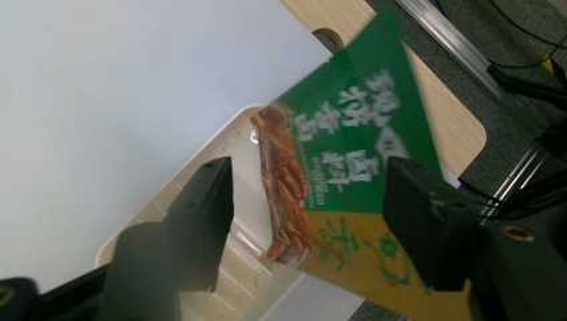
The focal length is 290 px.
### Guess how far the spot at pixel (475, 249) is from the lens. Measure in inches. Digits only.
2.7

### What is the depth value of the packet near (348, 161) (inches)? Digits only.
7.1

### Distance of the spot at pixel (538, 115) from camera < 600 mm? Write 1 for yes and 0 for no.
0

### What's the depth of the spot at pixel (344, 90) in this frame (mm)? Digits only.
171

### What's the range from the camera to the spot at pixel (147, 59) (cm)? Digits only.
32.8

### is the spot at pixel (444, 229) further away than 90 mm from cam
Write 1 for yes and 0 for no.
0

